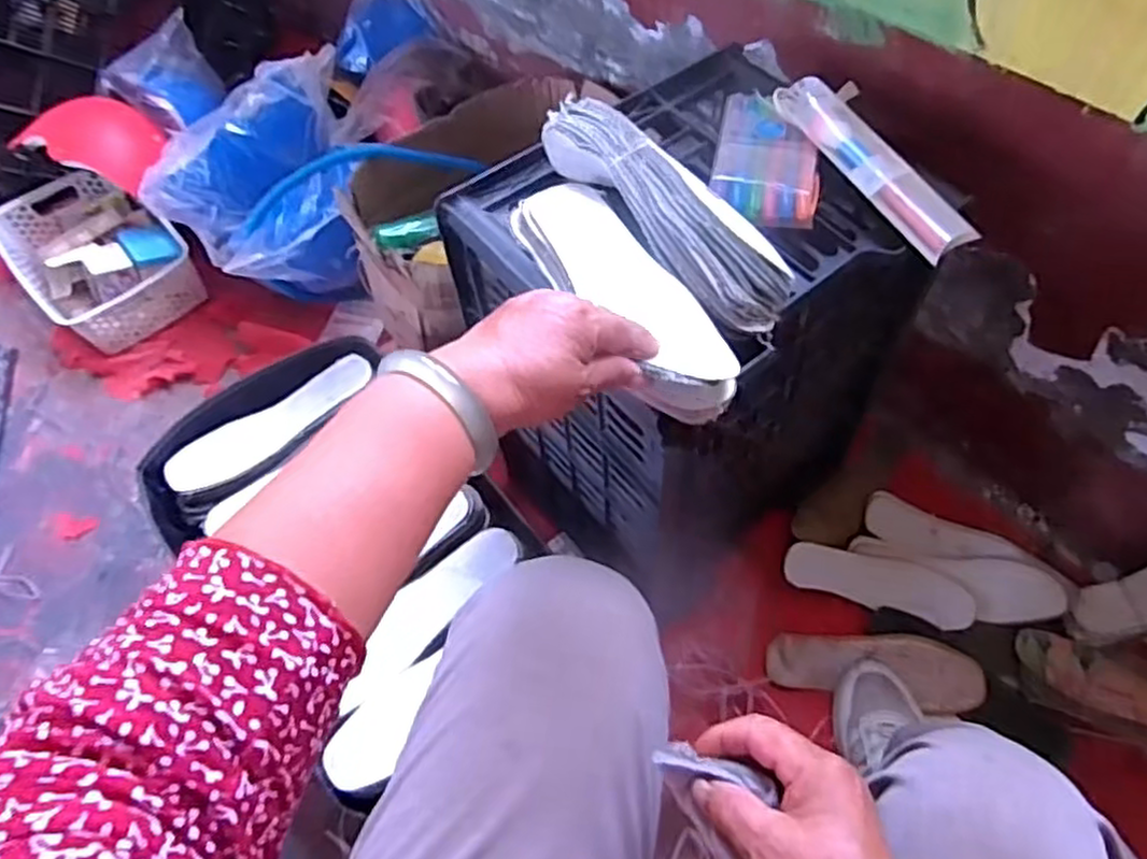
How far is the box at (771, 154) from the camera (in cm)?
62.6
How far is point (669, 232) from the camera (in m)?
0.522
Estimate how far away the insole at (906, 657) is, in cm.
84.6
